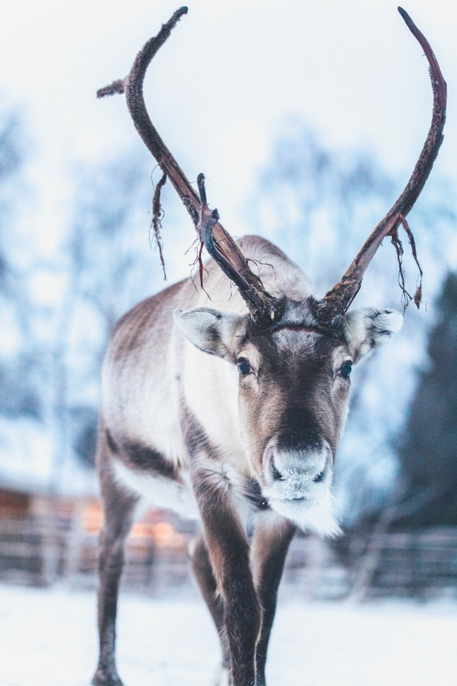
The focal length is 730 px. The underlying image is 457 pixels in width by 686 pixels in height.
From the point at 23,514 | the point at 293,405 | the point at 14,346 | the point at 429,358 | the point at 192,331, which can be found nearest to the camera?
the point at 293,405

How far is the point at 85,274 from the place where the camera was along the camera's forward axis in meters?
13.1

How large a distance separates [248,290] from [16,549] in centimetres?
1448

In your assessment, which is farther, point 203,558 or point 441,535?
point 441,535

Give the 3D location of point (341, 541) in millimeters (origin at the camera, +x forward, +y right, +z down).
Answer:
(15855, 2480, 4338)

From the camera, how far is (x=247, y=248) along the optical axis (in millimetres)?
4188

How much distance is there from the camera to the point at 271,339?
299 centimetres

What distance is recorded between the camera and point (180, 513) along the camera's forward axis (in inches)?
182

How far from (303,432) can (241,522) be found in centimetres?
104

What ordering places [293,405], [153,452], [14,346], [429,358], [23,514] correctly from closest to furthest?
[293,405] → [153,452] → [14,346] → [429,358] → [23,514]

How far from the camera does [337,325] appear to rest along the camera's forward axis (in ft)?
10.3

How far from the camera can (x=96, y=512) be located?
22.4m

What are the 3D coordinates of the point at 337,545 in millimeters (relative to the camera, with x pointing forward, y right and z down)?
(15886, 2378, 4435)

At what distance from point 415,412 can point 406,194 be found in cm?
1237

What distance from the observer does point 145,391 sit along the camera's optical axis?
452cm

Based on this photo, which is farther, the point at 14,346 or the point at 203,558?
the point at 14,346

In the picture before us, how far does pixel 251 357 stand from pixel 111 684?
2.28m

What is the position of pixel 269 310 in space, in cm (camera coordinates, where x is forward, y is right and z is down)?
(308, 17, -14)

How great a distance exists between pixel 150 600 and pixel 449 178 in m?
9.17

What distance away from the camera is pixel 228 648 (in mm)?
3122

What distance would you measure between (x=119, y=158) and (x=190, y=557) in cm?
941

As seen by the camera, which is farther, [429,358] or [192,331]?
[429,358]

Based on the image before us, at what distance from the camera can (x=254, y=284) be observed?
3.13m
